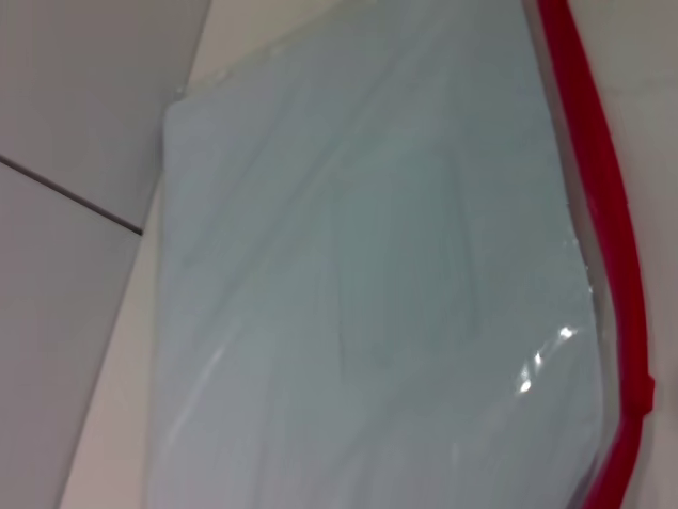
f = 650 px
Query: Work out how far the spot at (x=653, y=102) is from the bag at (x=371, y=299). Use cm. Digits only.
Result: 13.4
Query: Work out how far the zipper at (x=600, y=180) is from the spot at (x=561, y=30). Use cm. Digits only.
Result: 7.7
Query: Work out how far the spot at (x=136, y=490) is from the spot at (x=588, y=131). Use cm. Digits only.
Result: 26.6
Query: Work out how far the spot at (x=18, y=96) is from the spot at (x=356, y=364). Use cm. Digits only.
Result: 21.7
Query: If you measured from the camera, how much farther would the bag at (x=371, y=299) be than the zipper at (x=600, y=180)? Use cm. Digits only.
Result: 3.8
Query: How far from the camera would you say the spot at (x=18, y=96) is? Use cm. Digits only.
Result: 32.9
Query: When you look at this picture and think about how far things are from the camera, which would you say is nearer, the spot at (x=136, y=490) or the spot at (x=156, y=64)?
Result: spot at (x=136, y=490)
